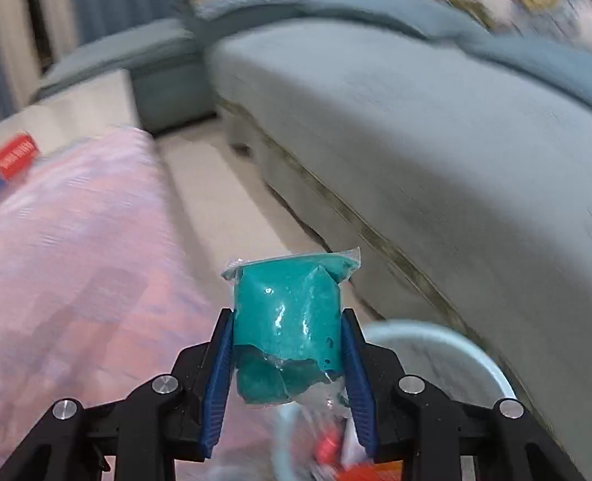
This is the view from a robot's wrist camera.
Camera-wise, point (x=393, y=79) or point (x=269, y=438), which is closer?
That's point (x=269, y=438).

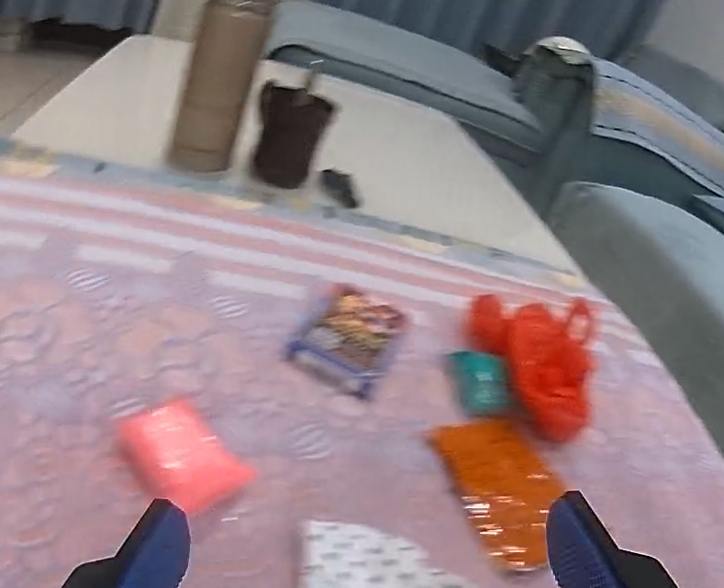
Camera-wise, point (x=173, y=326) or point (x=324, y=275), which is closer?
That's point (x=173, y=326).

